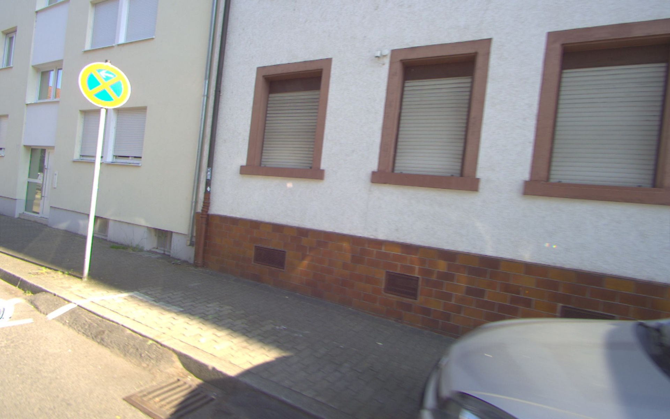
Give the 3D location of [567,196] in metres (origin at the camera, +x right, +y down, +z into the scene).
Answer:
(2.57, -0.24, 3.83)

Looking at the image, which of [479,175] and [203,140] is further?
[203,140]

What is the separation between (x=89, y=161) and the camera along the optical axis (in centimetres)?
896

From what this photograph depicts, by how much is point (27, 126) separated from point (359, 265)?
38.2 feet

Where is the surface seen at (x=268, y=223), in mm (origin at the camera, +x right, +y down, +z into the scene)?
(-1134, 69, 5766)

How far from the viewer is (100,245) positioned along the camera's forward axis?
304 inches

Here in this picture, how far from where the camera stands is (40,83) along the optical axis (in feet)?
34.2

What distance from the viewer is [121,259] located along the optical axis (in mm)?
6596

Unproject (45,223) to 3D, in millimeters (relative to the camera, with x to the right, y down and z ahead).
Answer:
(-8384, 139, 9909)

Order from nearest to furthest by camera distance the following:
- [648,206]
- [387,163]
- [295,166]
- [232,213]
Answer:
[648,206]
[387,163]
[295,166]
[232,213]

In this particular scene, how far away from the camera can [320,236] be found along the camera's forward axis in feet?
17.3

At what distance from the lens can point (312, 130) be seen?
568cm

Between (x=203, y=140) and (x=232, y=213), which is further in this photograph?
(x=203, y=140)

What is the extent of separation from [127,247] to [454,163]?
23.4 feet

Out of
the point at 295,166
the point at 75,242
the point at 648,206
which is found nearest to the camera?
the point at 648,206

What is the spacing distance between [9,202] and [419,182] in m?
12.9

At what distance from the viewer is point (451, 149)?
181 inches

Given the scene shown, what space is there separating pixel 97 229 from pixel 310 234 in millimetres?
6742

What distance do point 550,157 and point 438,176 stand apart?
4.14 ft

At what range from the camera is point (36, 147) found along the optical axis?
408 inches

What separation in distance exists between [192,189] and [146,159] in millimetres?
1697

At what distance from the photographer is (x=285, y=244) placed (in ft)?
18.1

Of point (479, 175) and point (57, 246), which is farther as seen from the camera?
point (57, 246)
